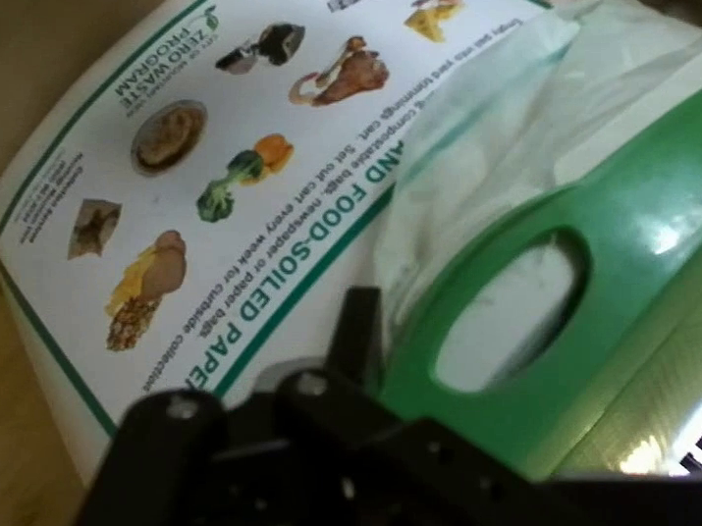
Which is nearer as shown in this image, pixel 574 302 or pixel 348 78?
pixel 574 302

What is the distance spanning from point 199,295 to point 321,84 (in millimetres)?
76

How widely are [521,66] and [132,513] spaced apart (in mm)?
168

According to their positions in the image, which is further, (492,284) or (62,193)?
(62,193)

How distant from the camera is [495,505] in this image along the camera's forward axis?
0.082m

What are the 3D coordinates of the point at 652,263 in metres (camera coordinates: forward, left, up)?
(0.159, -0.069, 0.000)

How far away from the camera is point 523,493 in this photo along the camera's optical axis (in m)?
0.083

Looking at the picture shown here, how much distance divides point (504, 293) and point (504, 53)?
0.294ft

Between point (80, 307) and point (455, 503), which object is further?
point (80, 307)

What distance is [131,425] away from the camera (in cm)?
10.9

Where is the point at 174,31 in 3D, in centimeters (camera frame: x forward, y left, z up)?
(26.5, 6.3, 8.3)

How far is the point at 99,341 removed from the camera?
23.4 cm

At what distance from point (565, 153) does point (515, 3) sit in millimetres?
94

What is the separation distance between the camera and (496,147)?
19.3 cm

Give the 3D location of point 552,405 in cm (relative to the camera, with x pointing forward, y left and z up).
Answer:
(15.3, -4.3, -3.1)

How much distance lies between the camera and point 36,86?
27.5cm

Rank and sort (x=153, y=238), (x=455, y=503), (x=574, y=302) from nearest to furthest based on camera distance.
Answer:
(x=455, y=503) < (x=574, y=302) < (x=153, y=238)

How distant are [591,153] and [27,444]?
13.45 inches

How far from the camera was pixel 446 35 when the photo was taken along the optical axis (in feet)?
0.760

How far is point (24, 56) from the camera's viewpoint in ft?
0.869

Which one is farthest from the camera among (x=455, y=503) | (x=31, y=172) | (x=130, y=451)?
(x=31, y=172)

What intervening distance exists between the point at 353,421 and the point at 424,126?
0.121 m

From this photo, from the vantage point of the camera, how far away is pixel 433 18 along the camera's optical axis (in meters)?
0.238
